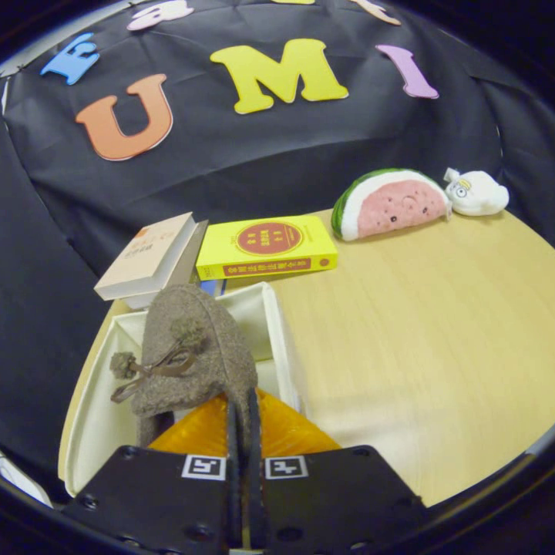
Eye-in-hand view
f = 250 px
> How far is the open white box at x=99, y=417 from the yellow book at x=267, y=247 in millimeters?
413mm
> How long does the yellow book measure from end to end in millimeters?
262mm
> Give an estimate of the distance between the watermelon plush at x=390, y=204 and the pale wood table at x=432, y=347. Report lengths in millimeters.
334mm
> closest to cam between the yellow book and the pale wood table?
the pale wood table
> How far off is the watermelon plush from whoever took this picture in millimeters?
430mm
